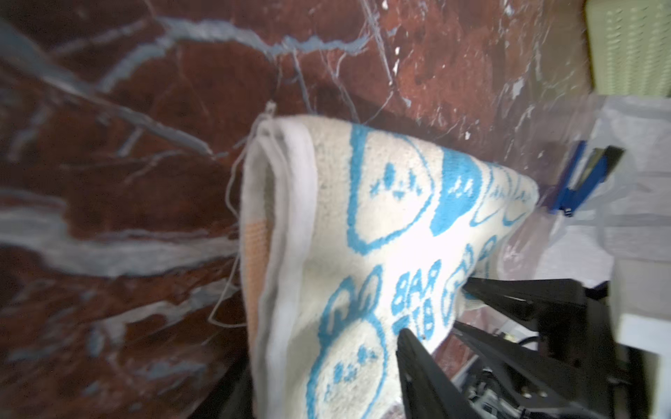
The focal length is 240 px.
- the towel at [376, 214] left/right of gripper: Right
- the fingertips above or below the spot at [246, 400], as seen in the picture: Above
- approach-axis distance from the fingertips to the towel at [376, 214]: 1.4 cm
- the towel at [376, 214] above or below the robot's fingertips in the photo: Above
